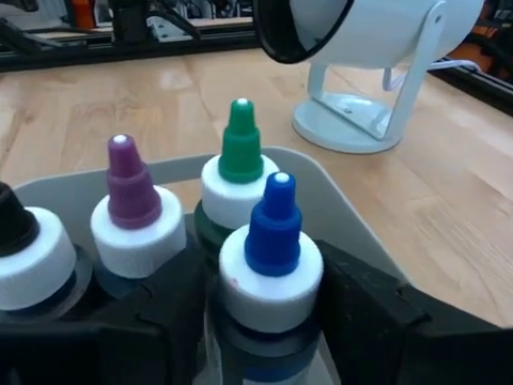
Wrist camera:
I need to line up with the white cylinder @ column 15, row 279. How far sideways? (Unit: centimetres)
left by 6.5 cm
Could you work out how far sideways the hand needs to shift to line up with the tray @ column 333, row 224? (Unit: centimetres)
right by 3.2 cm
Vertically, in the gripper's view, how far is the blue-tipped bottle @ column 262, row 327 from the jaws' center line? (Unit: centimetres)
down by 0.6 cm
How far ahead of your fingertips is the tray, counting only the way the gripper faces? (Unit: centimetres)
2.7 cm
